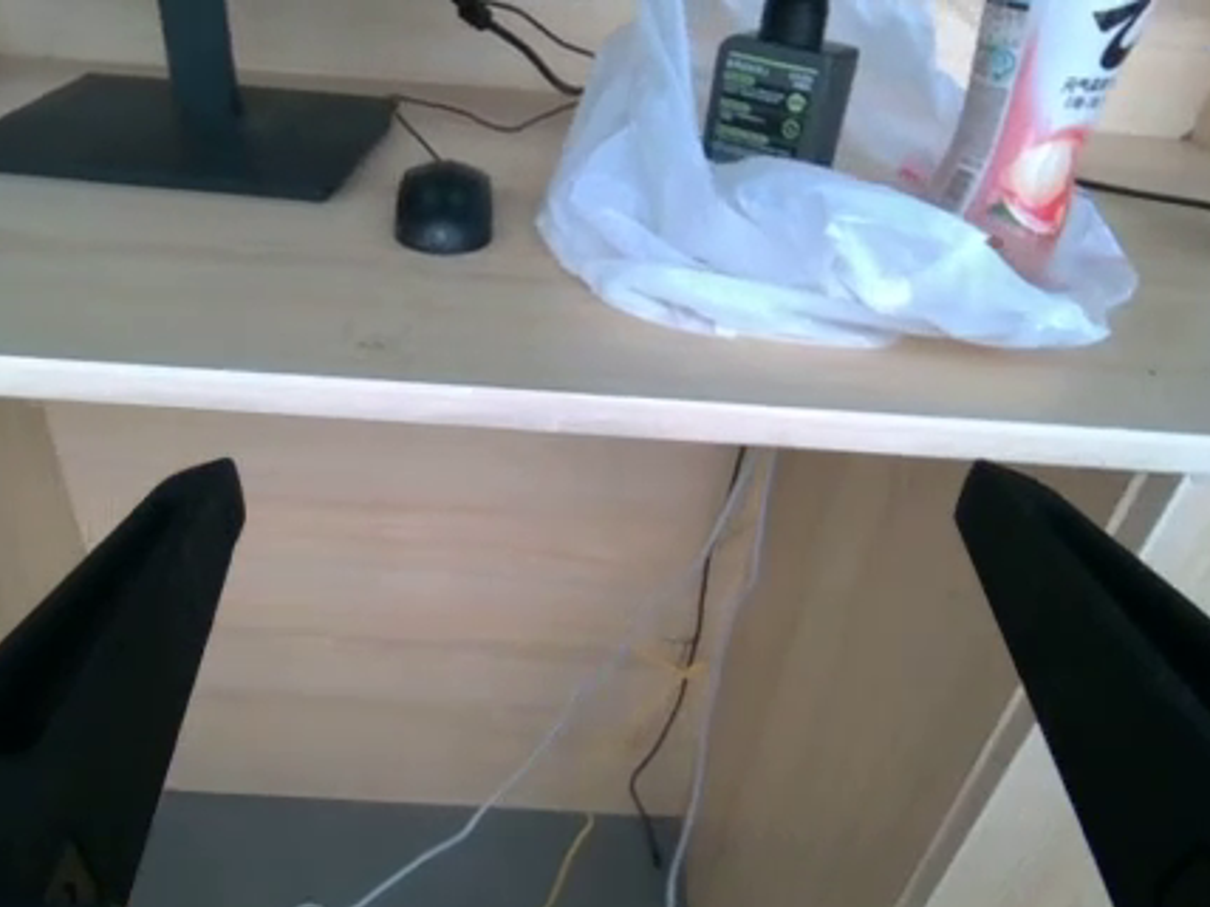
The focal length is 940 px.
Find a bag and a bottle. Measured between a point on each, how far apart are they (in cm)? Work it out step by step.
Bag: at (776, 250), depth ≈ 39.3 cm
Bottle: at (1021, 114), depth ≈ 41.6 cm
Offset across the image ≈ 13.5 cm
Depth offset = 41.6 - 39.3 = 2.3 cm
Total distance = √(offset across the image² + depth offset²) = √(13.5² + 2.3²) = 13.7 cm
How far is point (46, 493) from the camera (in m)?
0.94
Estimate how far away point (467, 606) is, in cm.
107.1
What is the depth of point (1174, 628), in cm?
9.6
